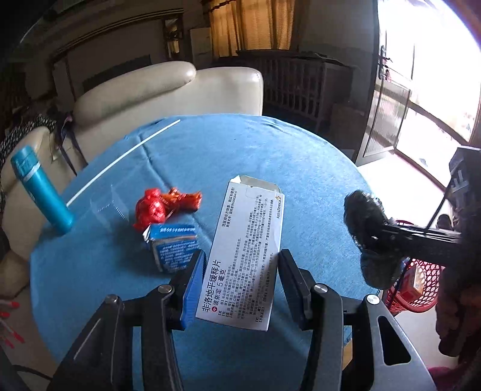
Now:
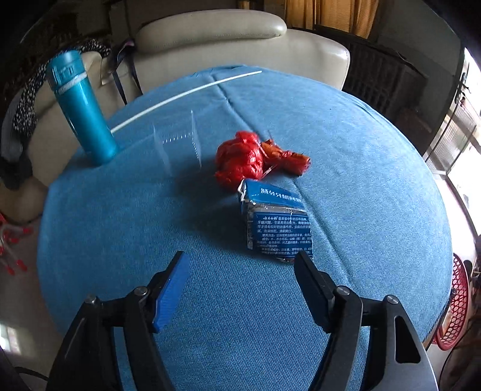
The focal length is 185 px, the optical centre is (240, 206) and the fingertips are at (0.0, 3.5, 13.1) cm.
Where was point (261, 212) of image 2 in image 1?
[160, 245]
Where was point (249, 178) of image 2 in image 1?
[153, 223]
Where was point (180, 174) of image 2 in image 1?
[117, 229]
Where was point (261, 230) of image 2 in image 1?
[163, 257]
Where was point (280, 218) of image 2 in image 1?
[174, 246]
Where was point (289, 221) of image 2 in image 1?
[181, 246]
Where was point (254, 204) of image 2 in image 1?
[153, 240]
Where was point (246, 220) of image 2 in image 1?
[153, 252]
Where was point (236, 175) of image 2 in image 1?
[145, 223]
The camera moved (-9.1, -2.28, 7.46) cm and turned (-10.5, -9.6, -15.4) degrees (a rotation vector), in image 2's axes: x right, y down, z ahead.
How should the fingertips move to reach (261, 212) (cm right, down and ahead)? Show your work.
In image 1: (160, 245)
Lens distortion: too large to triangulate
Depth ≈ 17.2 cm
Right of the camera = (x − centre x) × depth / focal length = (261 − 240) × 17.2 / 185 = 2.0 cm
Down from the camera = (y − centre y) × depth / focal length = (212 − 206) × 17.2 / 185 = 0.6 cm
From the fingertips = (right, down, depth) − fingertips = (2.0, 0.6, 17.2) − (0.0, 3.5, 13.1) = (2.0, -2.9, 4.1) cm
Between the fingers? no
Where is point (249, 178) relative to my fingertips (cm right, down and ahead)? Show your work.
In image 1: (153, 223)
Lens distortion: too large to triangulate
Depth ≈ 19.1 cm
Right of the camera = (x − centre x) × depth / focal length = (249 − 240) × 19.1 / 185 = 0.9 cm
Down from the camera = (y − centre y) × depth / focal length = (178 − 206) × 19.1 / 185 = -2.9 cm
From the fingertips = (right, down, depth) − fingertips = (0.9, -2.9, 19.1) − (0.0, 3.5, 13.1) = (0.9, -6.4, 6.0) cm
Between the fingers? no
